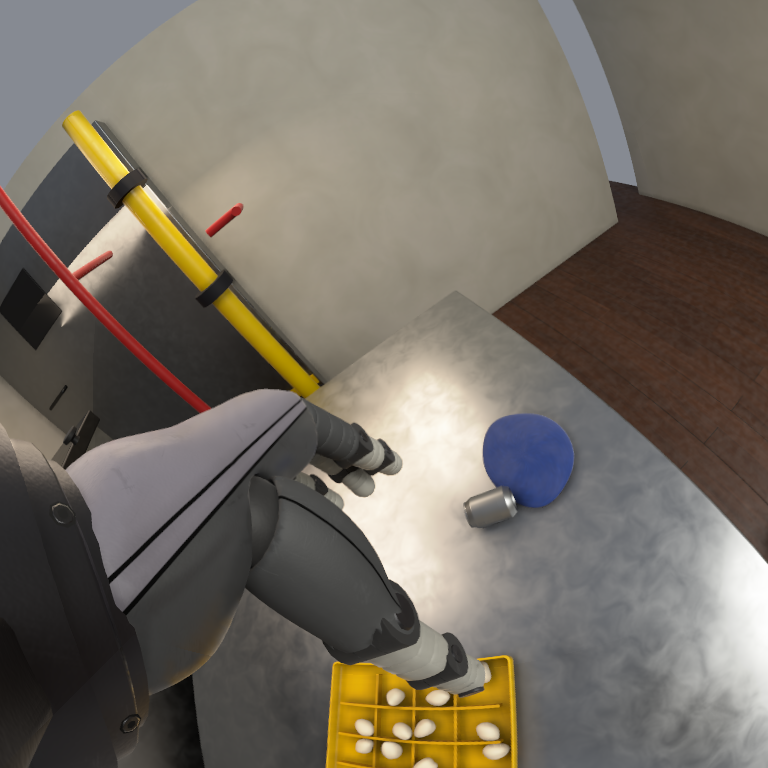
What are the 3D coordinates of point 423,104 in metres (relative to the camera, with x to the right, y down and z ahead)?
(0.220, -1.557, 1.649)

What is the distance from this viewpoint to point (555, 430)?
75.4 cm

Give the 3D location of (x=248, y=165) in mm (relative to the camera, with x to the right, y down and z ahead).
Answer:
(-694, -1119, 1584)

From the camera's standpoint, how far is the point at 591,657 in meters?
0.440

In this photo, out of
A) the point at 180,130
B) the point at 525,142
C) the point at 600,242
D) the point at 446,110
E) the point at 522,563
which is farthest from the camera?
the point at 600,242

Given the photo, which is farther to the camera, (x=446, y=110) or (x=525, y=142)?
(x=525, y=142)

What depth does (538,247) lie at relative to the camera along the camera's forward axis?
7.759ft

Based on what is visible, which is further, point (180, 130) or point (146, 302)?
point (146, 302)

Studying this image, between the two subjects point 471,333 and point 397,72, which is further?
point 397,72

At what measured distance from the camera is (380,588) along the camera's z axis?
0.262 ft

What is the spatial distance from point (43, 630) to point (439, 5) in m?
2.550

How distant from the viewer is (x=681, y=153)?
5.848 feet

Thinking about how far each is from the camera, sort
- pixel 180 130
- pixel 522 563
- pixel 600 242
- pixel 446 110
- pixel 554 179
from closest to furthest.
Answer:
pixel 522 563 → pixel 180 130 → pixel 446 110 → pixel 554 179 → pixel 600 242

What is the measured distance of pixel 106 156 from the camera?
968 mm

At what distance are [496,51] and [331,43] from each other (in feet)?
3.300

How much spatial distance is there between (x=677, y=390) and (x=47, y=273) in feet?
10.869

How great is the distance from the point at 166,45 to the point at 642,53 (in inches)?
118.14

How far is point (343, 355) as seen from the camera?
2358 mm

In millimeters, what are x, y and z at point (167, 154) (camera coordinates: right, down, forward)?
(-1097, -1163, 1401)

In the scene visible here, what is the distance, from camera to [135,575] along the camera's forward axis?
38 millimetres

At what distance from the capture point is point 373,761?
446 mm

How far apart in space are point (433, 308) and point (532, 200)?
1.484 metres

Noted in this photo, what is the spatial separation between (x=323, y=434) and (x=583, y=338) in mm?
2200
